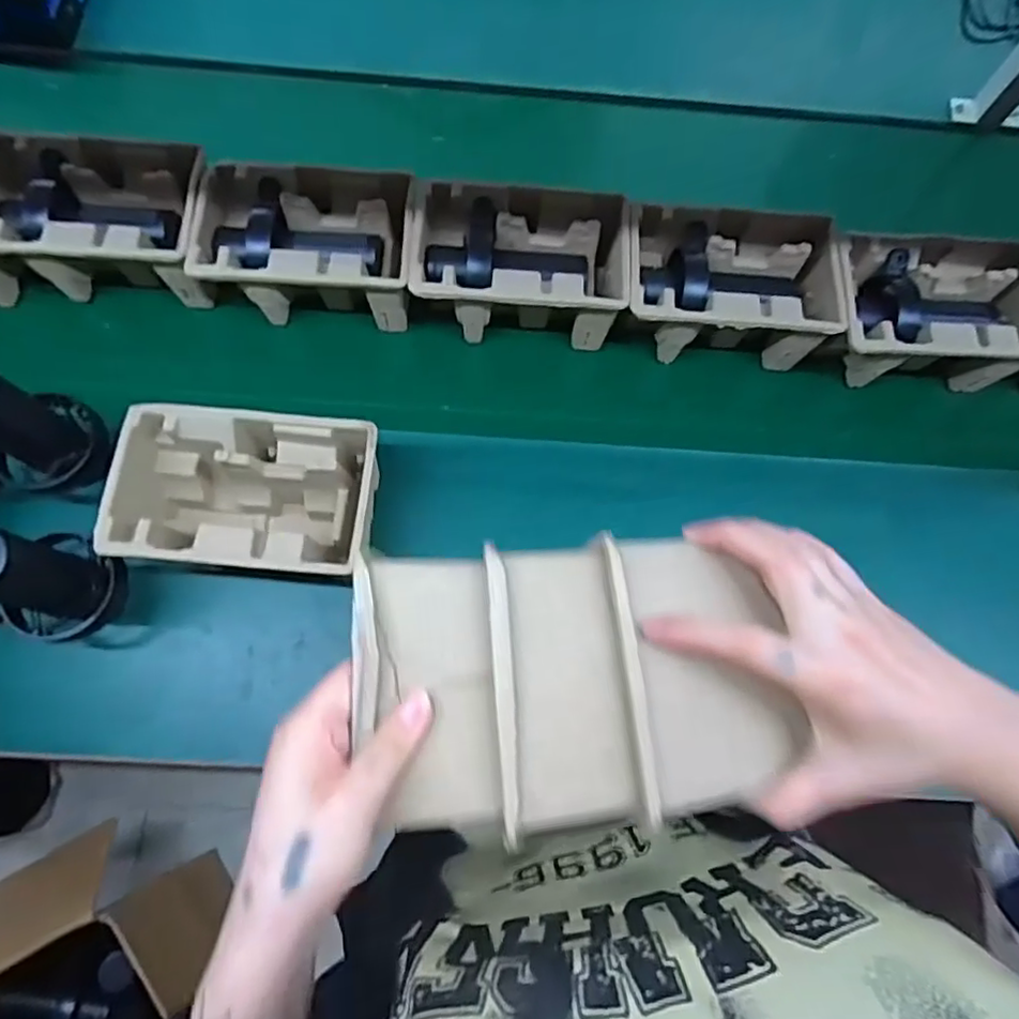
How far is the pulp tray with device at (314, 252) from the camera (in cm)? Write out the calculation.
Opposite edges: (185, 260), (405, 259)
Real size ≈ 24.1 cm
Size in the image = √((405 - 185)² + (260 - 259)²) = 220 px
Focal length ≈ 640 px
Distance = focal length × real size / size in the image = 640 × 24.1 / 220 = 70.1 cm
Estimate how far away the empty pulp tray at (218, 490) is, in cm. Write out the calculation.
Opposite edges: (106, 479), (373, 503)
Real size ≈ 25.6 cm
Size in the image = √((373 - 106)² + (503 - 479)²) = 268 px
Distance = focal length × real size / size in the image = 640 × 25.6 / 268 = 61.1 cm
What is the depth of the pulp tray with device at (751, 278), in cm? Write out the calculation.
Opposite edges: (629, 288), (846, 288)
Real size ≈ 23.7 cm
Size in the image = 846 - 629 = 217 px
Distance = focal length × real size / size in the image = 640 × 23.7 / 217 = 69.9 cm
